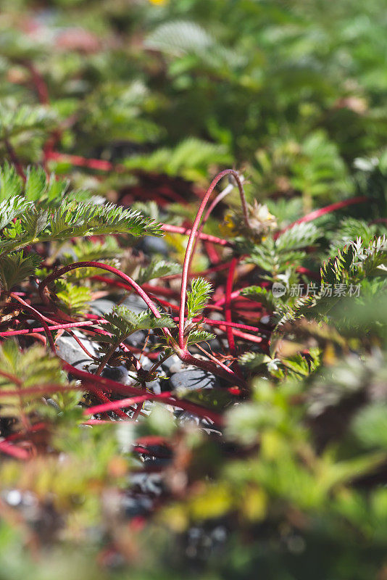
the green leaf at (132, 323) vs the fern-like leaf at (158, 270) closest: green leaf
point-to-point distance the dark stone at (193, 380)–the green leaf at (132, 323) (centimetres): 6.1
